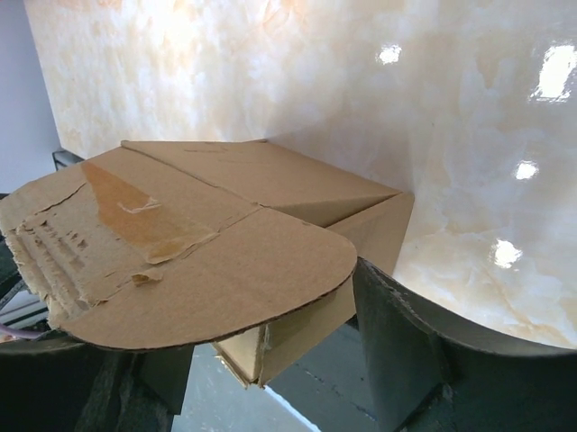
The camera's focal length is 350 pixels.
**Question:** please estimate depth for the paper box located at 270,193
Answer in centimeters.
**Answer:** 12.9 cm

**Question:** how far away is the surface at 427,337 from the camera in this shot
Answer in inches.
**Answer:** 3.0 in

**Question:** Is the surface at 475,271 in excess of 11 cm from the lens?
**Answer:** yes

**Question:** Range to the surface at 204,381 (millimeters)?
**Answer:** 438 mm

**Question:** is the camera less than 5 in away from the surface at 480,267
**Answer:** no

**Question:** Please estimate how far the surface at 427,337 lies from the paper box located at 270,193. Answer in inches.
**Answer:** 2.9 in

